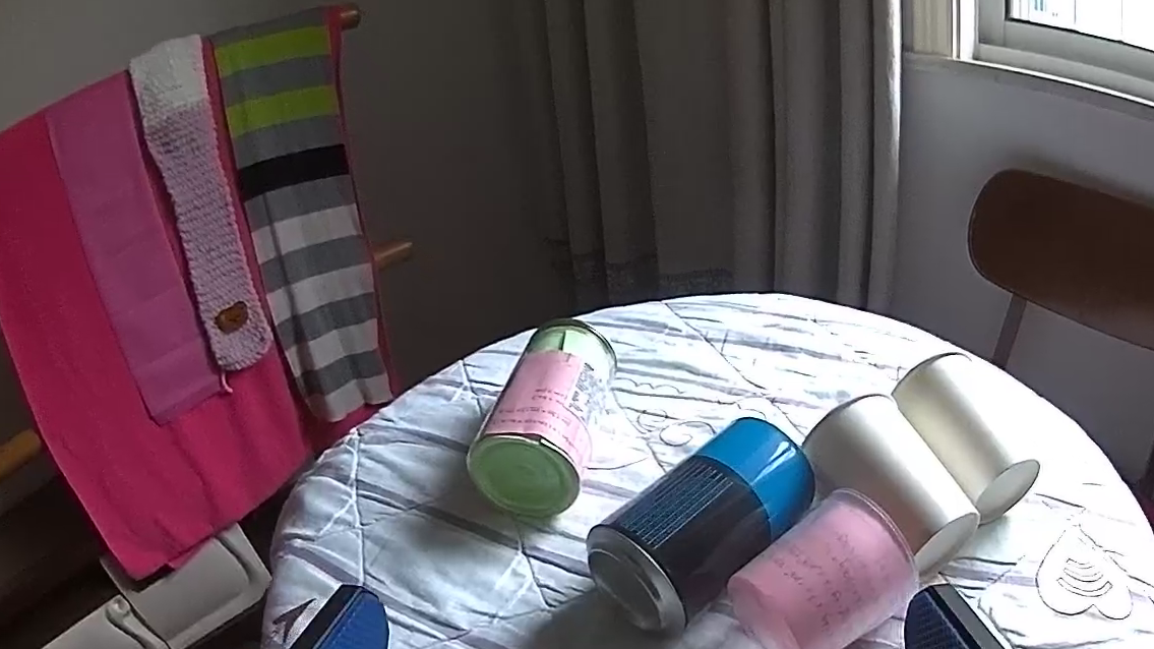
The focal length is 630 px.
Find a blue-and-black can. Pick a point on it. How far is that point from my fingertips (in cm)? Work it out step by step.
Where the fingertips would meet: at (643, 574), depth: about 13.1 cm
Blue-and-black can: at (675, 545), depth: about 26.1 cm
Ahead = object depth - fingertip depth = 26.1 - 13.1 = 13.0 cm
Right of the fingertips: about 1.3 cm
Down from the fingertips: about 2.2 cm
Total distance = sqrt(ahead^2 + right^2 + down^2) = sqrt(13.0^2 + 1.3^2 + 2.2^2) = 13.2 cm
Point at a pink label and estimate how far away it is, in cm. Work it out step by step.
Position in the image: (551, 398)
Edge pixels: (505, 386), (594, 419)
Size in the image = sqrt((594 - 505)^2 + (419 - 386)^2) = 95 px
Real size: about 5.6 cm
Depth = focal length * real size / size in the image = 630 * 5.6 / 95 = 37.1 cm
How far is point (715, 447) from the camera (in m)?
0.309
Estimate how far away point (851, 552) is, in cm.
24.7
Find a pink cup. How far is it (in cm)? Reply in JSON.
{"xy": [822, 586], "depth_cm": 24.0}
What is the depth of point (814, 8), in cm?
72.9
